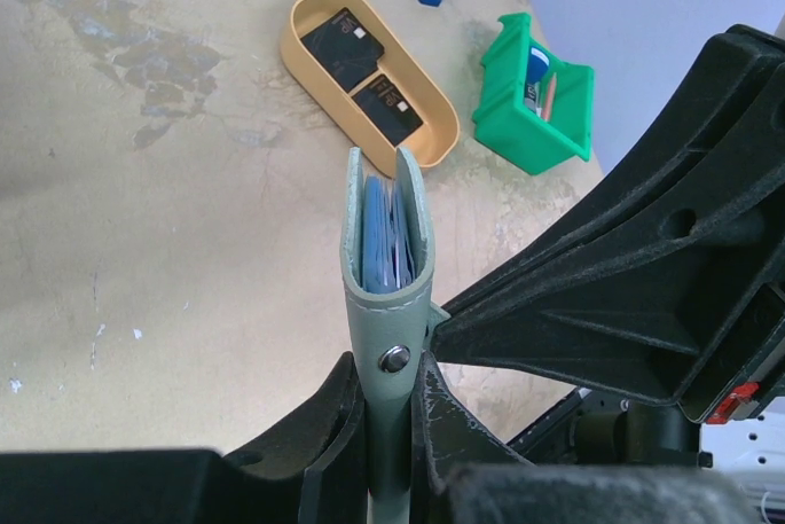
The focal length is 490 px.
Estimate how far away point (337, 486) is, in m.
0.072
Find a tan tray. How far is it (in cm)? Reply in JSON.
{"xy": [431, 142], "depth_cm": 52.2}
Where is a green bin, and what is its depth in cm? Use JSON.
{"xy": [532, 142], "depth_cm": 55.3}
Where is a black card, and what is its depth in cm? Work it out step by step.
Position in the image: (381, 100)
Edge pixels: (368, 85), (409, 135)
Size in the image = sqrt((409 - 368)**2 + (135 - 85)**2) = 65 px
Real size ~ 6.4 cm
Depth = focal length * real size / size in the image = 490 * 6.4 / 65 = 48.2 cm
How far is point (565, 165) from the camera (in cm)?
66.5
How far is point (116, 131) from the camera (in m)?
0.362
